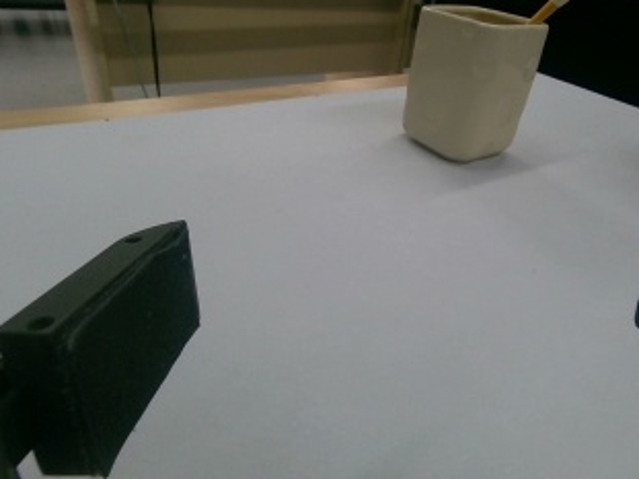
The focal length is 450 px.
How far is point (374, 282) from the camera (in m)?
0.239
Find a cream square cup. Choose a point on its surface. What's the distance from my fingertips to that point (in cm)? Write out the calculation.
Where the fingertips would meet: pixel (409, 240), depth ≈ 11.2 cm
Cream square cup: pixel (477, 52), depth ≈ 32.0 cm
Ahead = object depth − fingertip depth = 32.0 − 11.2 = 20.8 cm
Right of the fingertips ≈ 6.8 cm
Down from the fingertips ≈ -13.1 cm
Straight-line distance = √(ahead² + right² + down²) = √(20.8² + 6.8² + (-13.1)²) = 25.5 cm
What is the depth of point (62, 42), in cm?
281.6
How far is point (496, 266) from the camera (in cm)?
26.4
